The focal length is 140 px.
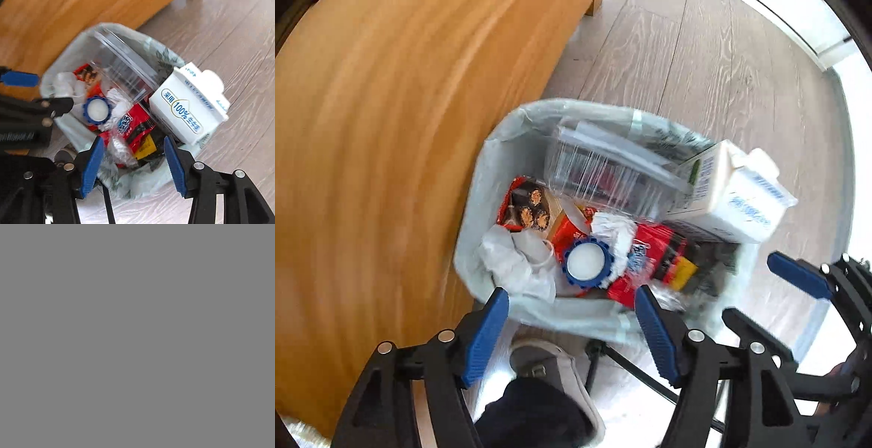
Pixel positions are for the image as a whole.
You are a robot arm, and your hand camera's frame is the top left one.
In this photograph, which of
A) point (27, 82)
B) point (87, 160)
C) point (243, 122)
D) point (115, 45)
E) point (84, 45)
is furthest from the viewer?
point (243, 122)

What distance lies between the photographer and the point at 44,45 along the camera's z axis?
22.4 centimetres

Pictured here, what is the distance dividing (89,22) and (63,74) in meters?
0.131

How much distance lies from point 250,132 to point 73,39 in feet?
1.708

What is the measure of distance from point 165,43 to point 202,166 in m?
0.404

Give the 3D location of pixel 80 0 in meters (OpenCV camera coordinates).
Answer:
(-0.108, -0.208, 0.196)

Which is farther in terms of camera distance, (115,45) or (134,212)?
(134,212)

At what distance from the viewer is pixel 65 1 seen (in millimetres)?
177

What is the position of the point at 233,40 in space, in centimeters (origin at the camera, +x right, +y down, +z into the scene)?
(31.2, -22.5, 35.0)

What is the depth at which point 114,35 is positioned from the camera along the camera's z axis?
22.9cm

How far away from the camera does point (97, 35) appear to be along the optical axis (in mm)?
241

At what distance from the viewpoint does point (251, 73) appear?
33.1 centimetres

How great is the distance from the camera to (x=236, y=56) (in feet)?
1.131

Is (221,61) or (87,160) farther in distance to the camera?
(221,61)

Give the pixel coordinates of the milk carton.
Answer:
[185, 110]

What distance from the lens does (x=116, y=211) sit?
15.00 inches

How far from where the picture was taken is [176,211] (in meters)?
0.342

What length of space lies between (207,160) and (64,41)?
45.4 cm
